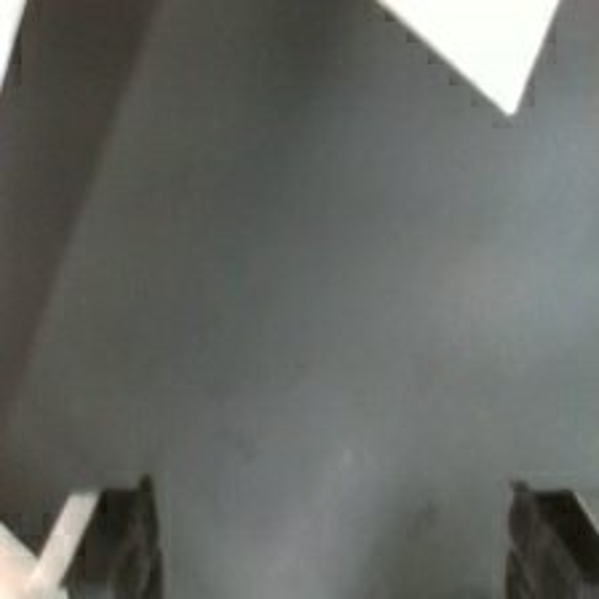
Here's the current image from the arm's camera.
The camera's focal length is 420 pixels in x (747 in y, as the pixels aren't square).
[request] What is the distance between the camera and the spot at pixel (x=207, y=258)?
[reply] About 160 millimeters
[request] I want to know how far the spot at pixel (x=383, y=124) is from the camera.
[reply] About 146 millimeters
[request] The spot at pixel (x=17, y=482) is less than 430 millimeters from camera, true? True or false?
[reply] True
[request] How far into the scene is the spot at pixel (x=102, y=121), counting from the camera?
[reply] About 149 millimeters
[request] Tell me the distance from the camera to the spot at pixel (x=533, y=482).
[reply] About 179 millimeters
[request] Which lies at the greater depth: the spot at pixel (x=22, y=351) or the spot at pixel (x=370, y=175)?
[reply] The spot at pixel (x=22, y=351)
